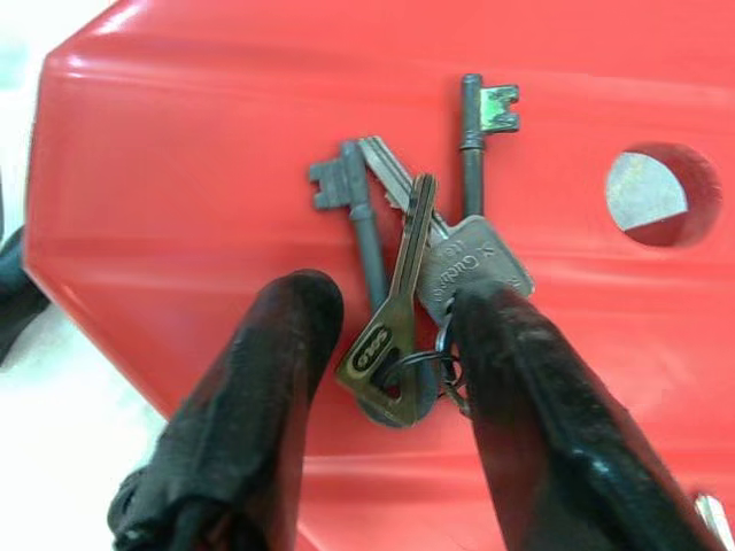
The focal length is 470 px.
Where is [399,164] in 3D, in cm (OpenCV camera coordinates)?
(0.8, -2.4, 11.0)

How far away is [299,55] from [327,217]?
0.044m

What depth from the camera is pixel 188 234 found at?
4.44 inches

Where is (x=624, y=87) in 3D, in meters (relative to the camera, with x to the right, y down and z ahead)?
(0.072, -0.049, 0.128)

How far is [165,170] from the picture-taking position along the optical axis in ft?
0.372

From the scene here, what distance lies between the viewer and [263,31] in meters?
0.118

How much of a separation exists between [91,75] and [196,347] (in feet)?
0.235

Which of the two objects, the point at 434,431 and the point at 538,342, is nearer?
the point at 538,342

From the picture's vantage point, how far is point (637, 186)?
0.423ft

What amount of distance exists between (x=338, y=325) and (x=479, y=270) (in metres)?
0.039

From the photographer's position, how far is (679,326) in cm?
12.5

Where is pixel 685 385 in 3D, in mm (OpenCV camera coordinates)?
(87, 33, 124)

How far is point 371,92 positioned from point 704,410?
124 millimetres

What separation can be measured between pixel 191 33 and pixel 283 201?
48 millimetres

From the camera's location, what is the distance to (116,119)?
0.113 meters

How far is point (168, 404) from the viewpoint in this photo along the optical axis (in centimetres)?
10.9

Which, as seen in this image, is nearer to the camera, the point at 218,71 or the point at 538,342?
the point at 538,342

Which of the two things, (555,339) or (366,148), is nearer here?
(555,339)

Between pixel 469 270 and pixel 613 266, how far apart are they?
0.043 metres

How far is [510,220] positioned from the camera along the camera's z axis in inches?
4.77

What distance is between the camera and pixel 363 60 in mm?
121
